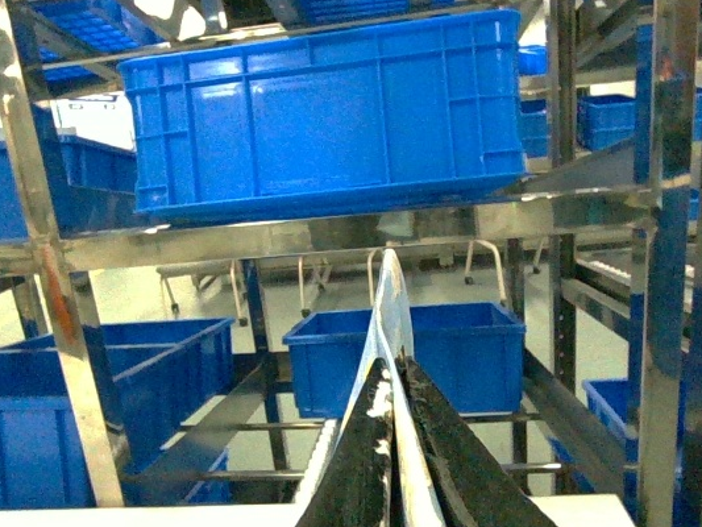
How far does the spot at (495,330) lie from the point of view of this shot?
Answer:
1015 mm.
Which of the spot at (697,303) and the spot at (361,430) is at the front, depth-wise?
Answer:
The spot at (361,430).
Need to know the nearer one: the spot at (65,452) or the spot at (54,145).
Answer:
The spot at (54,145).
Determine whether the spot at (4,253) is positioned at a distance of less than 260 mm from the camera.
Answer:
Nope.
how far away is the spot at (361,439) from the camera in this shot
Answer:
74 mm.
